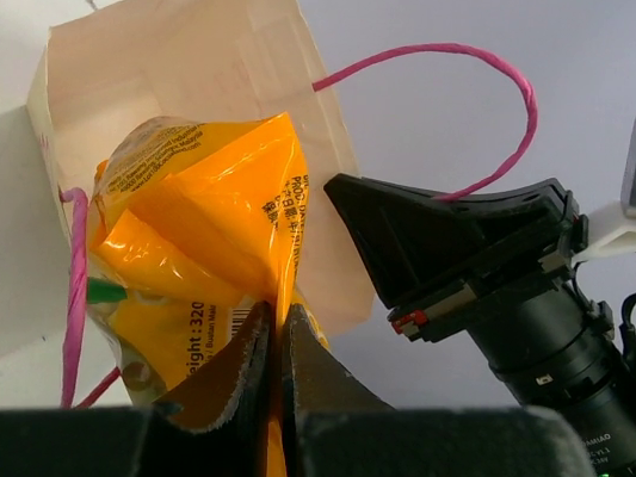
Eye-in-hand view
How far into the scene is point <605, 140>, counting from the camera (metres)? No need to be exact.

The depth is 0.52 metres.

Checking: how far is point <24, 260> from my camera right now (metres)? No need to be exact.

It's about 0.37 metres away.

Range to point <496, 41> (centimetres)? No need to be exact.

It's roughly 52 centimetres from the lens.

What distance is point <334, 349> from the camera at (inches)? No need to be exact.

Point <334, 349> sits about 29 inches away.

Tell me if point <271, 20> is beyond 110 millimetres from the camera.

Yes

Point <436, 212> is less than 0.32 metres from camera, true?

Yes

